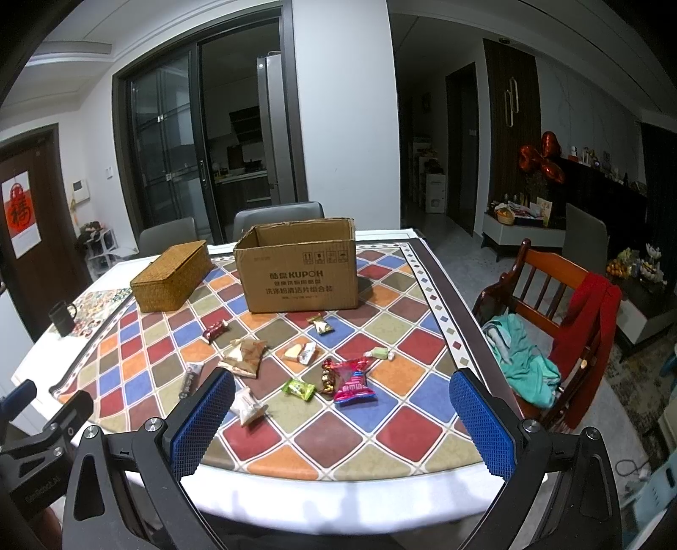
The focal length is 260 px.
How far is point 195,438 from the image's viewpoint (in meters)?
0.07

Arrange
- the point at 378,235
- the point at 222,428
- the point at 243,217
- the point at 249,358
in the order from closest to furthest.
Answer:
the point at 222,428 < the point at 249,358 < the point at 378,235 < the point at 243,217

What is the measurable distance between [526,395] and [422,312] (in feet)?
1.24

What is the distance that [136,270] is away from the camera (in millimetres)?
855

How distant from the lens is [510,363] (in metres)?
0.56

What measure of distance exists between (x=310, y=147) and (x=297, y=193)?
0.32 meters

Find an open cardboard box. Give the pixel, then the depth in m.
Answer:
[298,265], 0.476 m

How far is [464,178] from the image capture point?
2889mm

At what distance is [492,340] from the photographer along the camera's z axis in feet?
2.06

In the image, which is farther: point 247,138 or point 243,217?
point 247,138

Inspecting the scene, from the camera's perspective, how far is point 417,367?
0.39 metres

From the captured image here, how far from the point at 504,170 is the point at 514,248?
0.82 metres

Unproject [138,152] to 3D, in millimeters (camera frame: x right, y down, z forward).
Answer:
(-1668, -1132, 1415)

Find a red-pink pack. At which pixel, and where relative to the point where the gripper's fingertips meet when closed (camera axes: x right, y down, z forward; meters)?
(352, 380), offset (0.013, 0.086, 0.217)

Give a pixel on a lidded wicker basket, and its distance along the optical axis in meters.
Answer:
(172,275), 0.554 meters

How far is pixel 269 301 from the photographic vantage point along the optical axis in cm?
52.3

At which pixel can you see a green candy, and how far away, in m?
(299, 388), 0.359 m

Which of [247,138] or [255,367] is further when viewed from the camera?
[247,138]

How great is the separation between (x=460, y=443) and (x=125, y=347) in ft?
2.30

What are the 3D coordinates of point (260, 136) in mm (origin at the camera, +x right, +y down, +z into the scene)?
(-1240, -2320, 3291)

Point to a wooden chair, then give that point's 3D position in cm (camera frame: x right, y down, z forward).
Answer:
[550, 322], at (59.2, 8.8, 56.6)

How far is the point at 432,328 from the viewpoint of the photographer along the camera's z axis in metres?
0.47
